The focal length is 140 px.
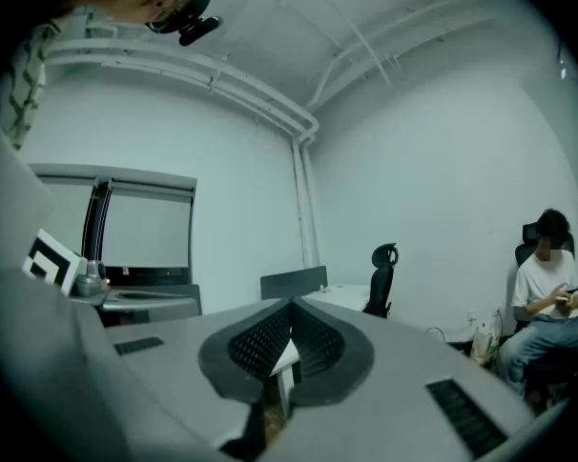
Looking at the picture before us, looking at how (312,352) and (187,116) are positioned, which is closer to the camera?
(312,352)

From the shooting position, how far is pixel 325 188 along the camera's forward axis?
1845mm

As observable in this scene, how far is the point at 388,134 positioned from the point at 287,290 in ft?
6.40

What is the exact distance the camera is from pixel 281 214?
4.953ft

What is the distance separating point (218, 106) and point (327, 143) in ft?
4.91

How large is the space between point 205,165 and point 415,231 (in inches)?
77.77

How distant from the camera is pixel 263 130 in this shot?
1.61m

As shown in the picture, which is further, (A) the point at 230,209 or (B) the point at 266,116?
(B) the point at 266,116

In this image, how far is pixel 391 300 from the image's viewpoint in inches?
46.62

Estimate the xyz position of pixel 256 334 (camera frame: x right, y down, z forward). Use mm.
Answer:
(-19, 59, 71)

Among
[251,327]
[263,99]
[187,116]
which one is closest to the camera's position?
[251,327]

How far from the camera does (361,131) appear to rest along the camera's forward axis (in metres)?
1.48

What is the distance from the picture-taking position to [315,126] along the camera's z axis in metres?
1.64

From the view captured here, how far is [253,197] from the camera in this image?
4.364 ft

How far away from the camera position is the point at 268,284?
3.579 feet

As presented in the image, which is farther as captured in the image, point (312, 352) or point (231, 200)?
point (231, 200)

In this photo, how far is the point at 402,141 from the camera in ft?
3.74

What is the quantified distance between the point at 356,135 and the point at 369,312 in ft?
6.35

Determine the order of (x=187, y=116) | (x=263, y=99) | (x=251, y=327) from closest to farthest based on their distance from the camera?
(x=251, y=327)
(x=187, y=116)
(x=263, y=99)

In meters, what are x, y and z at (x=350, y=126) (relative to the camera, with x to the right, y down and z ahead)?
(0.818, -1.407, 1.595)

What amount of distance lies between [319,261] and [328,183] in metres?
1.02

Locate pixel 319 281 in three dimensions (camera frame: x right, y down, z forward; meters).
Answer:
(0.325, 0.533, 1.456)

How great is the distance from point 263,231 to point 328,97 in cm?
222.0
